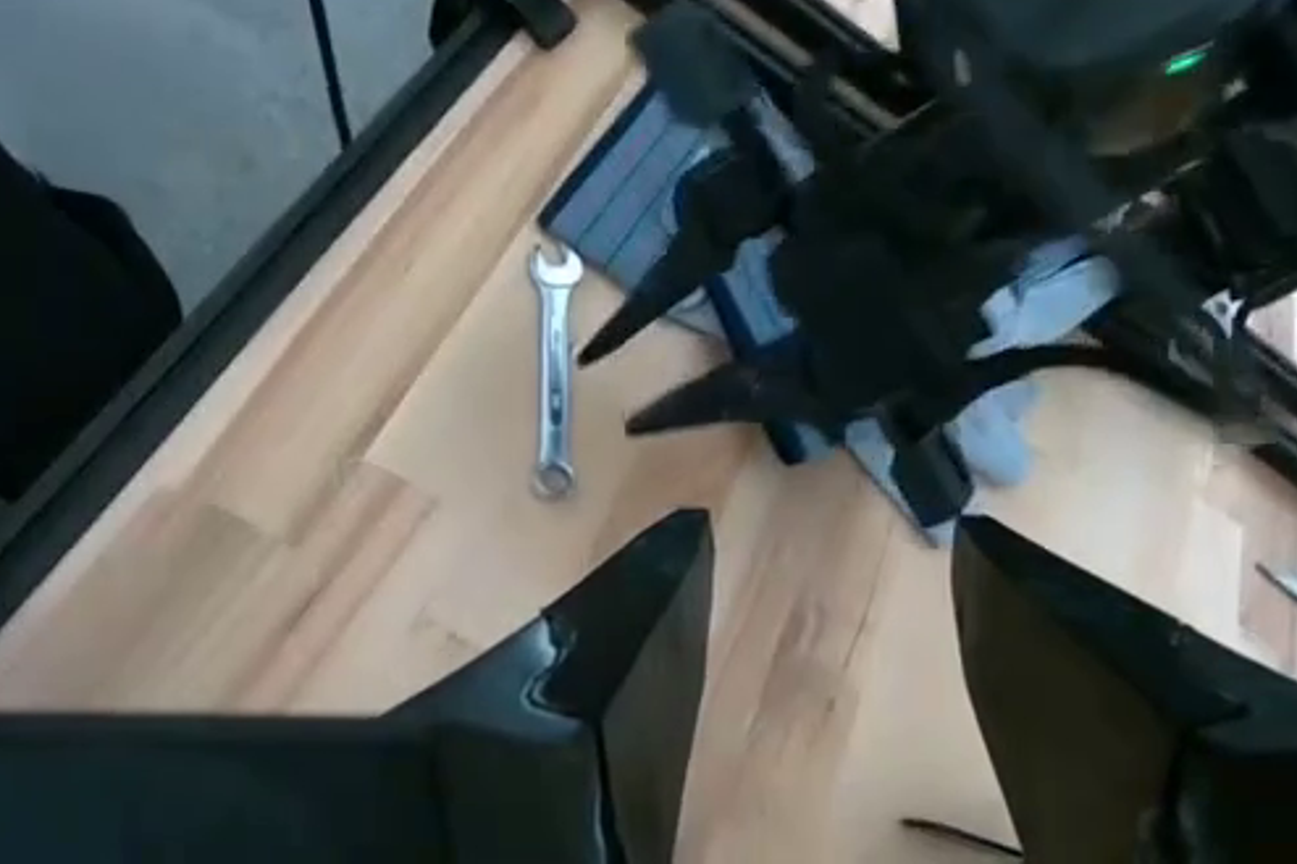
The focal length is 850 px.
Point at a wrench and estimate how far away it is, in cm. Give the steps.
Location: (555, 277)
Opposite edges: (555, 263), (555, 497)
Size in pixels = 497 - 263 = 234 px
True size: about 9.9 cm
Distance from the camera = focal length * true size / size in pixels = 850 * 9.9 / 234 = 36.0 cm
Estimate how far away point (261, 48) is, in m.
1.11
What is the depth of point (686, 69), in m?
0.26
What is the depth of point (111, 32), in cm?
103.4
